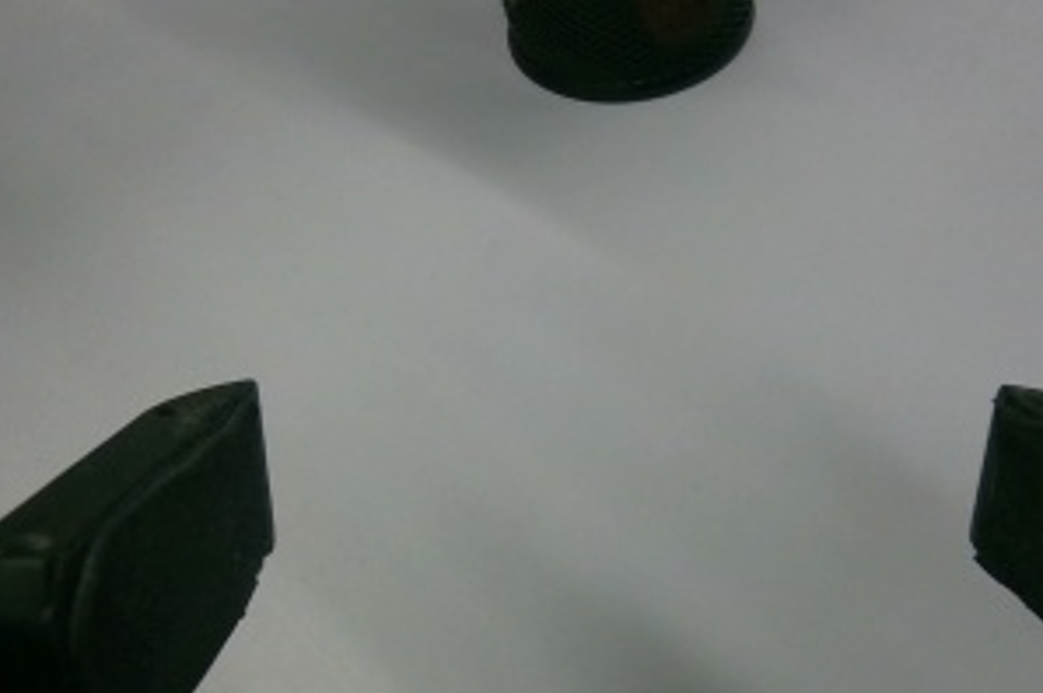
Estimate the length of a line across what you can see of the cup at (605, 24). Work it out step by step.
True span ≈ 7.7 cm
Endpoints: (509, 24), (750, 24)
Span in pixels = 750 − 509 = 241 px
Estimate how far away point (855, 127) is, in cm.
21.9
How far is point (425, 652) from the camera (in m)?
0.157
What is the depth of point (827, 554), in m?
0.156
